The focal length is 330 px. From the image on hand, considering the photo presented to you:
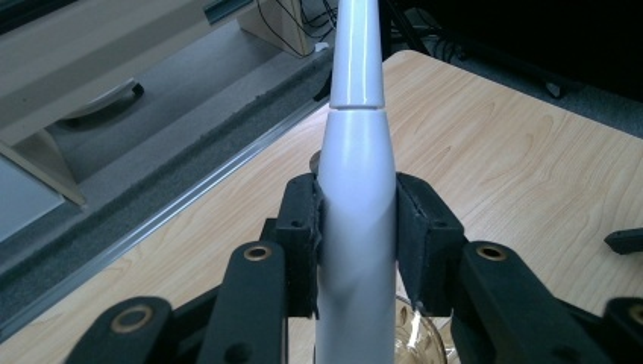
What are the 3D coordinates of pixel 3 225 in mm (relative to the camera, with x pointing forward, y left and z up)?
(1159, 1127, -152)

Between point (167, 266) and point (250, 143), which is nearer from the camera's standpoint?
point (167, 266)

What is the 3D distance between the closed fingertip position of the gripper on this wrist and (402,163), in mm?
295

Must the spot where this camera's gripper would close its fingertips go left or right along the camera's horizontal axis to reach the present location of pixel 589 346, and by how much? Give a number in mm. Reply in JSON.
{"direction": "right", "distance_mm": 29}

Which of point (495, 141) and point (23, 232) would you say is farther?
point (23, 232)

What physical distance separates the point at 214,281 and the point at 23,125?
1129mm

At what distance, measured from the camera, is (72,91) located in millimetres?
1071

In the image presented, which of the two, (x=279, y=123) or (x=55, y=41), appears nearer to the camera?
(x=55, y=41)

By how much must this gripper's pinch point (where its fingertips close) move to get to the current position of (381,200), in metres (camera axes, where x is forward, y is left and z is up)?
(-0.022, -0.007, 0.002)

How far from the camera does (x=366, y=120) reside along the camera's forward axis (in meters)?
0.09

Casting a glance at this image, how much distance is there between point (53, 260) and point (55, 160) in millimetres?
445

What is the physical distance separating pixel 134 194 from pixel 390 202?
1.38 m

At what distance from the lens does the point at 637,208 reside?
0.32 metres

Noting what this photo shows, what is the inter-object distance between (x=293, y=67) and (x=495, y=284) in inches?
63.22

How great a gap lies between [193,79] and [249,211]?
1.47m

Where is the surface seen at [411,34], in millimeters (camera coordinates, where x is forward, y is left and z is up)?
(1266, -347, 572)

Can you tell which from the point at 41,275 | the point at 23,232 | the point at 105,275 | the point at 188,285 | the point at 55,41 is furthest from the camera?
the point at 23,232

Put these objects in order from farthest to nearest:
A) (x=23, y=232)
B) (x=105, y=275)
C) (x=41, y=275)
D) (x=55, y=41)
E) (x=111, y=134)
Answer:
(x=111, y=134) → (x=23, y=232) → (x=41, y=275) → (x=55, y=41) → (x=105, y=275)

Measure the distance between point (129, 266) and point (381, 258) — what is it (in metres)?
0.38

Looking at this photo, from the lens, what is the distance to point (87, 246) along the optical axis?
1148mm

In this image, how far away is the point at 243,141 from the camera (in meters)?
1.33

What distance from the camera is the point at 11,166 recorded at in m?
1.05

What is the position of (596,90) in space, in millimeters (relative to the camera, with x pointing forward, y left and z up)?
(1142, -962, 322)

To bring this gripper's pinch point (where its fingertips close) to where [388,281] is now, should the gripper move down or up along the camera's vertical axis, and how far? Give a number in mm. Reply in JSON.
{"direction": "down", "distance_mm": 21}

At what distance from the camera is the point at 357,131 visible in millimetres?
90

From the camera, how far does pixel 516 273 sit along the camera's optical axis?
0.06 m

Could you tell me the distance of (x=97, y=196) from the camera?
4.195ft
